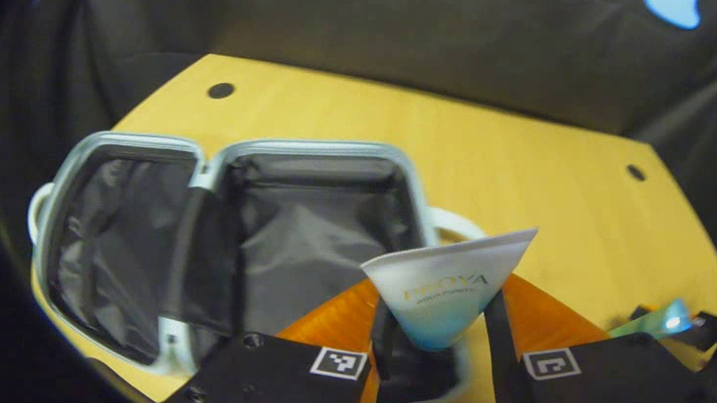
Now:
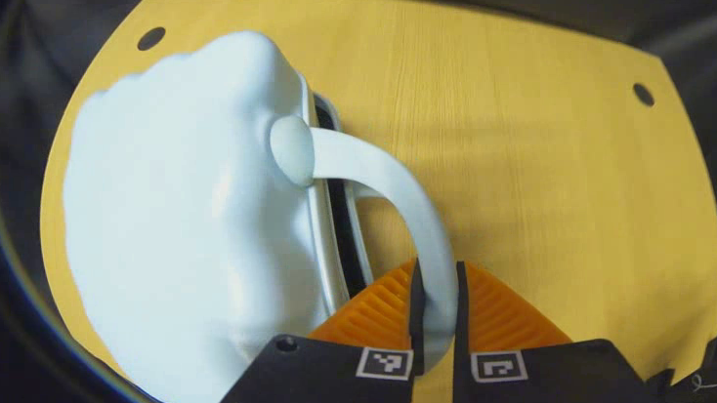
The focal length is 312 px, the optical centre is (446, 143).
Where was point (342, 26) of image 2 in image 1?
[389, 115]
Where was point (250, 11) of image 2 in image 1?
[313, 89]
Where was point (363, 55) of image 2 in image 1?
[409, 138]
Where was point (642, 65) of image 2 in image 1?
[633, 151]
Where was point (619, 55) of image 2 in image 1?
[613, 143]
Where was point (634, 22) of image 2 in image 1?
[623, 116]
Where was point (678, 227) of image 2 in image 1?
[682, 274]
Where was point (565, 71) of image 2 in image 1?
[568, 157]
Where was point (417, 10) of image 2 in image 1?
[448, 108]
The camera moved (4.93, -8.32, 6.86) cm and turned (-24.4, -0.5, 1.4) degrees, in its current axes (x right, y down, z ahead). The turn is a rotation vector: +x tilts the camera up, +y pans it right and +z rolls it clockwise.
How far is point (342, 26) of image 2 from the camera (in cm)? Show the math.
Match in image 1: (389, 115)
Lens distortion: too large to triangulate
Depth by eye ≈ 40.2 cm
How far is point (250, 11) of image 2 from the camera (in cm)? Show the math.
Match in image 1: (313, 89)
Lens distortion: too large to triangulate
Depth by eye ≈ 37.7 cm
